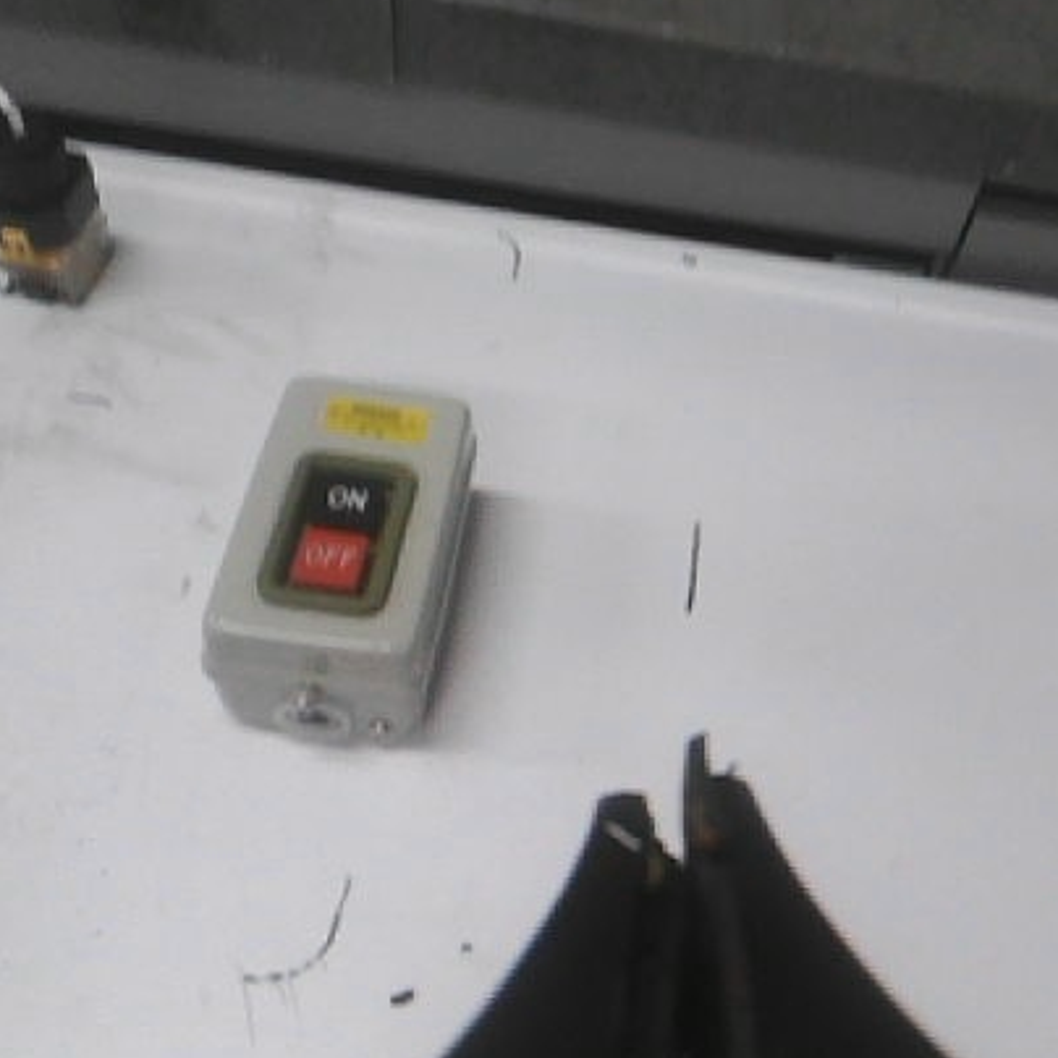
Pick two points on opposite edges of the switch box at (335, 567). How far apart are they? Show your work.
Physical size ≈ 10.3 cm
Endpoints: (298, 733), (377, 386)
Size in pixels = √((377 - 298)² + (733 - 386)²) = 356 px
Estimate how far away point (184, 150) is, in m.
0.52
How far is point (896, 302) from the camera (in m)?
0.51
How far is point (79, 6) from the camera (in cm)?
45.6
